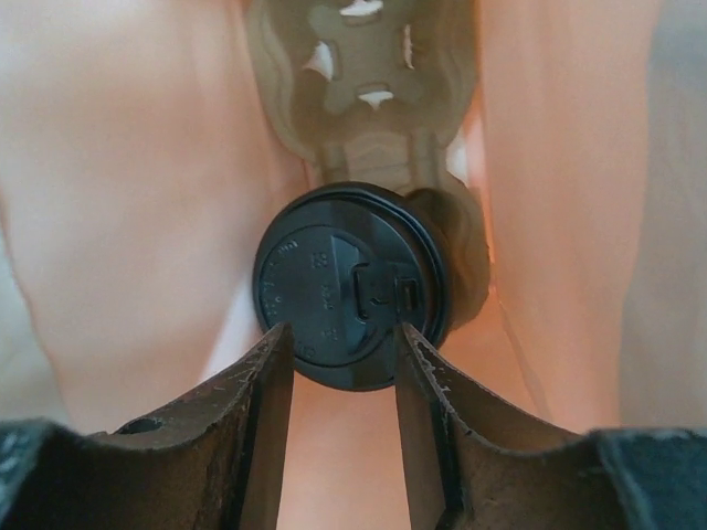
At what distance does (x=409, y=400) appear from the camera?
10.9 cm

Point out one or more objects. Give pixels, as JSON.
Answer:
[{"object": "takeout coffee", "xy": [352, 287]}]

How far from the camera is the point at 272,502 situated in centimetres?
10.3

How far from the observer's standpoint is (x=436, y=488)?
0.248 ft

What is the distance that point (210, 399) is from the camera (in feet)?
0.287

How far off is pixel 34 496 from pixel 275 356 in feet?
0.277

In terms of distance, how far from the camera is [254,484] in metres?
0.083

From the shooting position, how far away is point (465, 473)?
6.0cm

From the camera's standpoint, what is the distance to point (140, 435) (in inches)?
2.64

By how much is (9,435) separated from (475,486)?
4.7cm

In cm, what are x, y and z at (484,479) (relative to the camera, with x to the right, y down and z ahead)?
(1.5, 2.4, 5.3)

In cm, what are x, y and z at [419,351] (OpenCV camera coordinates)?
(1.6, 2.1, 11.4)

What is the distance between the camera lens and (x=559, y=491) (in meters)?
0.040
